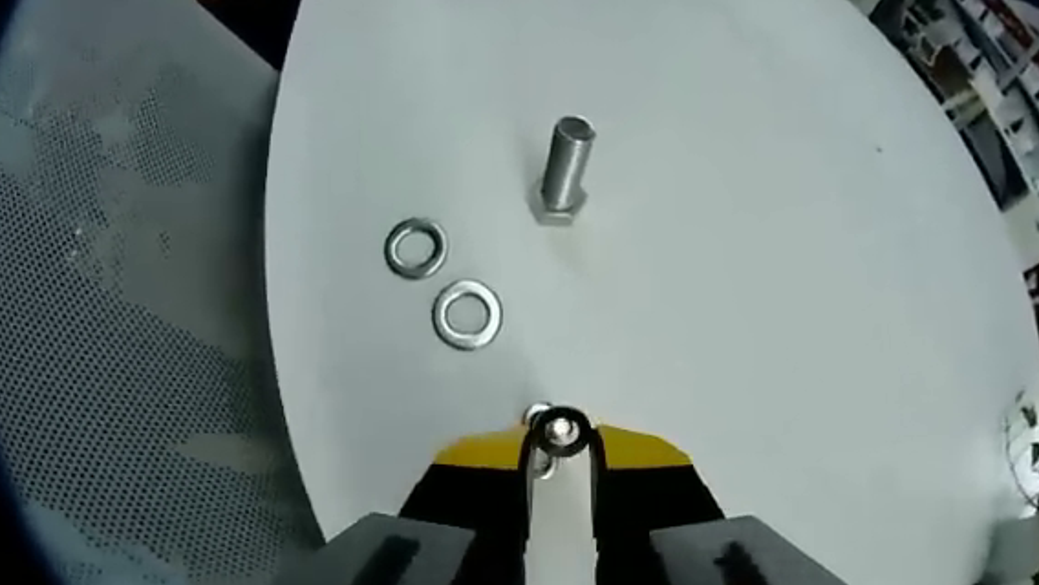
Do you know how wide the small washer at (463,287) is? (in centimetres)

3 cm

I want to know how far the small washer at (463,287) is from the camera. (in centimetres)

20 cm

